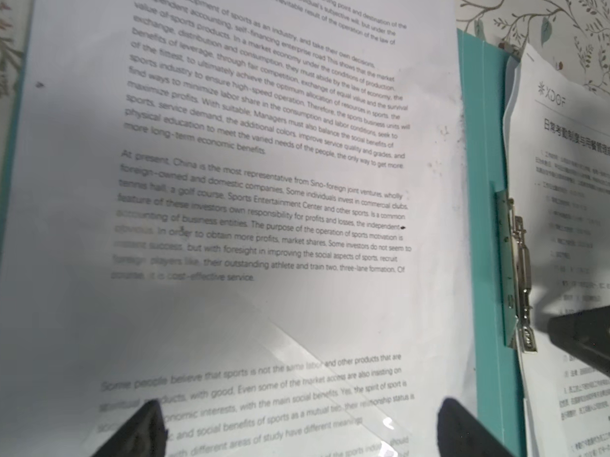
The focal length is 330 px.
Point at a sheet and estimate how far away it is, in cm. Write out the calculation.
Position in the image: (235, 268)
Opposite edges: (5, 230), (467, 230)
Span in pixels = 467 - 5 = 462 px
Actual span ~ 22.0 cm
Distance = focal length * actual span / span in pixels = 330 * 22.0 / 462 = 15.7 cm
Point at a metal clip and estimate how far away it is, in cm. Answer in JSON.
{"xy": [516, 259], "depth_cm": 21.6}
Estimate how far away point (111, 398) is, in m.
0.12
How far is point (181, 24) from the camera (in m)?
0.15
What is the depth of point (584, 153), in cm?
28.6
